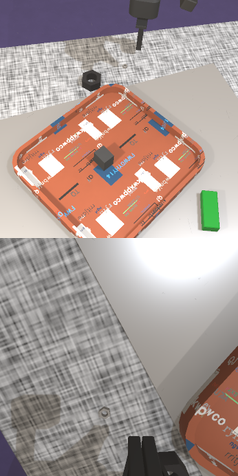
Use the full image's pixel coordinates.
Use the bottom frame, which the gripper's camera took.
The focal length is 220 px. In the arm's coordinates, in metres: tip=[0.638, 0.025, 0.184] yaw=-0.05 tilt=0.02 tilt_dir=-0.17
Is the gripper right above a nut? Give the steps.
Nut: at (102, 415)
Where the gripper would land: (132, 387)
Offset right in the image ≈ -0.028 m
Offset up in the image ≈ -0.027 m
Image right, in the arm's axes = (cos(yaw), sin(yaw)) = (cos(-0.05), sin(-0.05)) = (0.999, -0.050)
Image up, in the arm's axes = (-sin(yaw), cos(yaw)) = (0.050, 0.999)
Move = offset right × image right + offset up × image up = -0.028 × (0.999, -0.050) + (-0.027) × (0.050, 0.999) = (-0.029, -0.026) m
Goal = tip + move = (0.638, 0.025) + (-0.029, -0.026) = (0.609, -0.001) m
Length of the move = √((-0.029)² + (-0.026)²) = 0.039 m
Lined up (within 0.02 m)? 0.039 ≥ 0.02, so no
